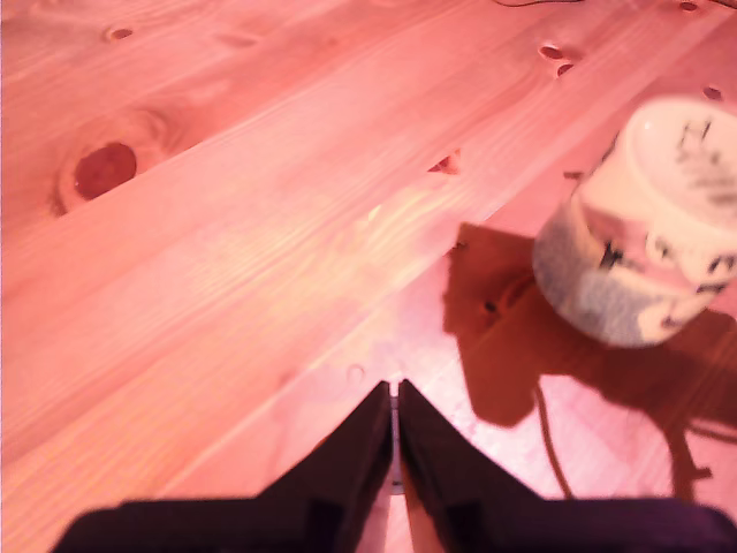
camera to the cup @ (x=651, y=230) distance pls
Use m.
0.200

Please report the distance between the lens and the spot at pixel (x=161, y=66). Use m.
0.323

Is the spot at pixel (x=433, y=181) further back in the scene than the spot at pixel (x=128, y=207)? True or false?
True

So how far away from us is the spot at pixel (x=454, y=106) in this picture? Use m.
0.350

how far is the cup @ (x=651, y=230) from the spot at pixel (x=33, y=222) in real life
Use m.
0.285

